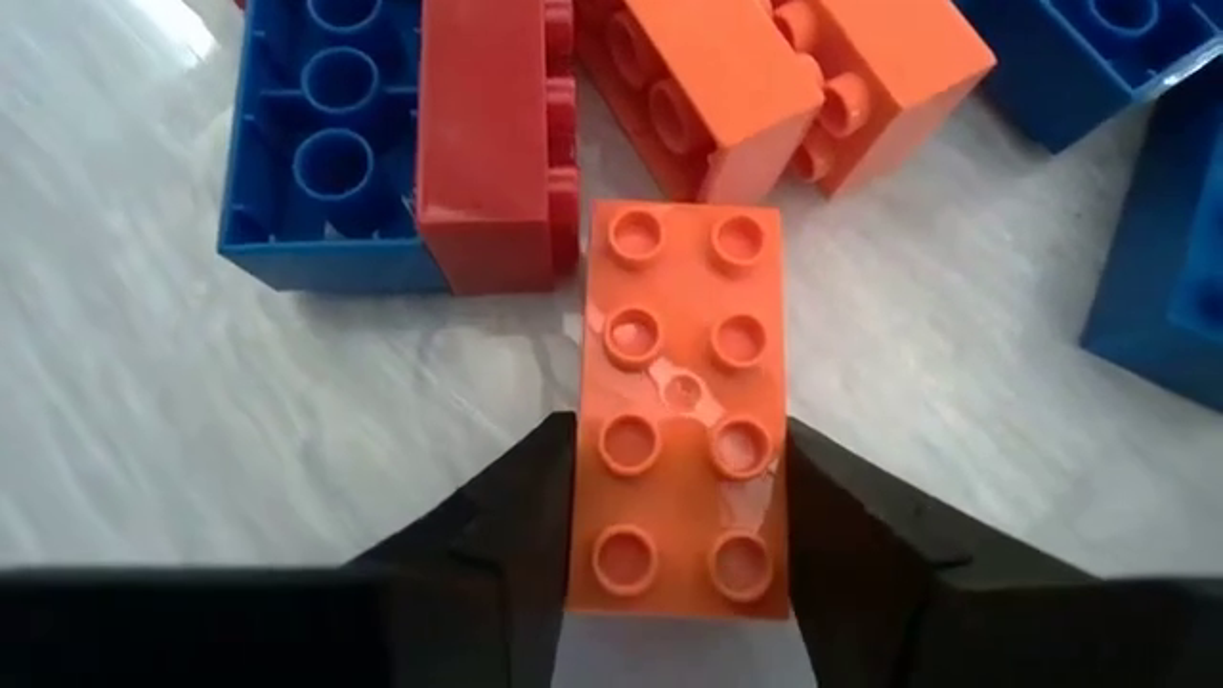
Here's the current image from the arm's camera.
Query: Planning a pinch grasp on the orange eight-stud block seen at (x=681, y=411): how wide is it?
(1) 5.1 cm (2) 3.0 cm
Result: 2
Query: Tell me how far it is between the blue block seen at (x=325, y=150) and the red block seen at (x=493, y=138).
(1) 3.2 cm (2) 6.7 cm (3) 29.7 cm (4) 14.1 cm
Result: 1
Query: How long do you think the orange eight-stud block seen at (x=681, y=411) is?
(1) 11.0 cm (2) 6.2 cm
Result: 2
